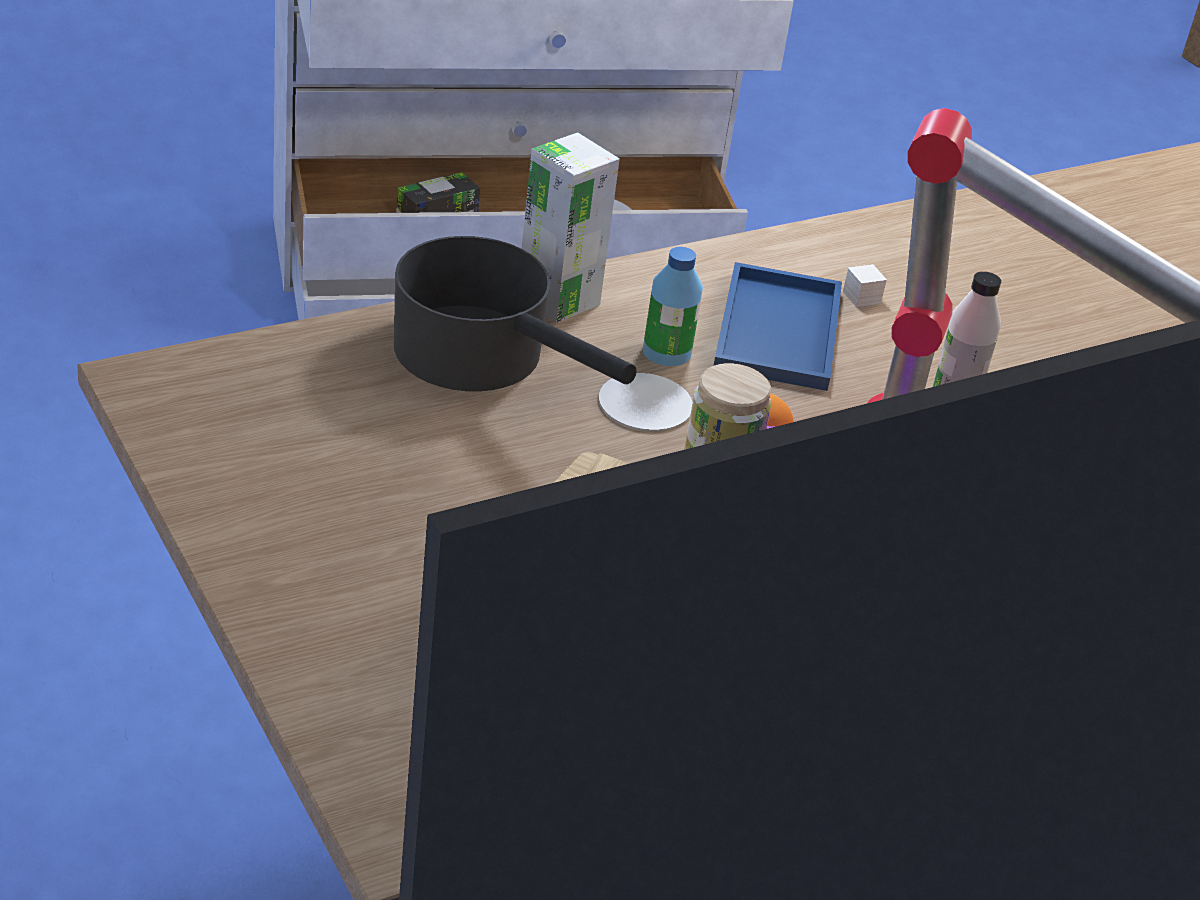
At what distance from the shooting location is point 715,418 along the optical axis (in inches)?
75.04

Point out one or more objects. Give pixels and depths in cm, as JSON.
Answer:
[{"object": "coaster", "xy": [646, 403], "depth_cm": 211.4}, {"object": "box", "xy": [570, 220], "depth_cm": 214.3}]

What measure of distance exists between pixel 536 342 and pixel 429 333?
12.5cm

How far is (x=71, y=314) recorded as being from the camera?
11.589ft

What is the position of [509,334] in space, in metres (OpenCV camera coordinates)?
(-0.097, -0.124, 2.069)

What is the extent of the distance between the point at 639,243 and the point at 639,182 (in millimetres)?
284

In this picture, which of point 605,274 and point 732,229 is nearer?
point 605,274

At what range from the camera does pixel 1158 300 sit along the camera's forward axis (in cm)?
188.1

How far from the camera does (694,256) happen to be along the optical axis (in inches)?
83.59

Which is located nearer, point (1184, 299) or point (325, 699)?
point (325, 699)

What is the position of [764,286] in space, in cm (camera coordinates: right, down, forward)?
(19.9, -19.8, 233.3)

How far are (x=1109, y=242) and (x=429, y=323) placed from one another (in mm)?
706

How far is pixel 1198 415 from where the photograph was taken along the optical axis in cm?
153.9

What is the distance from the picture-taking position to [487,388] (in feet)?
6.905

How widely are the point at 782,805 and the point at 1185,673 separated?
17.94 inches

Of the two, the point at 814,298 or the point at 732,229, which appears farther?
the point at 732,229

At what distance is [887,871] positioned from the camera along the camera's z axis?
173.8 centimetres

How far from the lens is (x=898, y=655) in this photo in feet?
5.031
